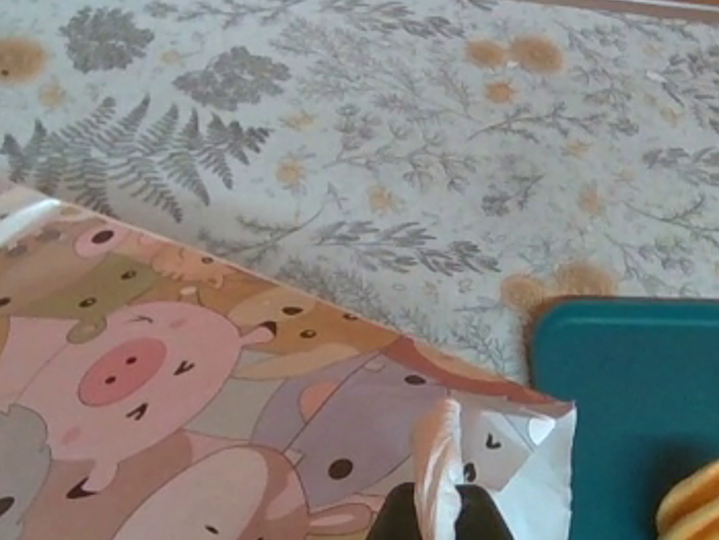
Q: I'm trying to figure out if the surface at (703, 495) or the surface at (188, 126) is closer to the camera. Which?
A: The surface at (703, 495)
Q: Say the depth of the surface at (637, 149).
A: 543 millimetres
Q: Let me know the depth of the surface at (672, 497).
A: 372 millimetres
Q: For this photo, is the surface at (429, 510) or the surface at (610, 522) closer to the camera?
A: The surface at (429, 510)
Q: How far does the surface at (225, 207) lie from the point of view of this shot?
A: 477 millimetres
